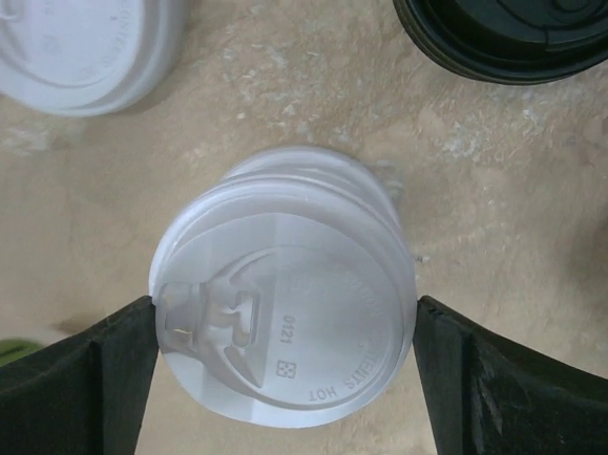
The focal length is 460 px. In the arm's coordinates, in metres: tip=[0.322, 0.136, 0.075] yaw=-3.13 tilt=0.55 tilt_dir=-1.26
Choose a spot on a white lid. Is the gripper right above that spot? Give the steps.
White lid: at (77, 57)
Going straight down, the gripper lands at: (285, 305)
Gap right in the picture ≈ -0.085 m
Gap up in the picture ≈ 0.078 m
Picture right, in the arm's axes = (cos(yaw), sin(yaw)) = (cos(-3.13), sin(-3.13)) = (-1.000, -0.012)
Picture up, in the arm's axes = (-sin(yaw), cos(yaw)) = (0.012, -1.000)
Move = gap right × picture right + gap up × picture up = -0.085 × (-1.000, -0.012) + 0.078 × (0.012, -1.000) = (0.086, -0.077) m
Target = tip + move = (0.322, 0.136) + (0.086, -0.077) = (0.408, 0.059) m
Distance to move = √(0.086² + (-0.077)²) = 0.115 m
Lined up (within 0.02 m)? 0.115 ≥ 0.02, so no
